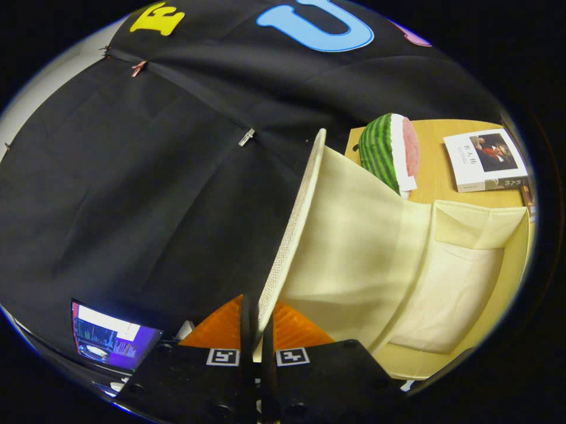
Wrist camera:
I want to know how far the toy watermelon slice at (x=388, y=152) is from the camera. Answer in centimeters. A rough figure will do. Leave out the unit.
38
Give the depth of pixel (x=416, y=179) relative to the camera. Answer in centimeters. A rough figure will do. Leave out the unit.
37
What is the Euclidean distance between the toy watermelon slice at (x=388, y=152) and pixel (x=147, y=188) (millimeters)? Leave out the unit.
771
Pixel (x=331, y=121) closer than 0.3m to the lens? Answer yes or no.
no
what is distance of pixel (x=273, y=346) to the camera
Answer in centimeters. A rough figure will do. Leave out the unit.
8
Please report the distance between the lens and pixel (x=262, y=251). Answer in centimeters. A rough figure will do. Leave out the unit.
88
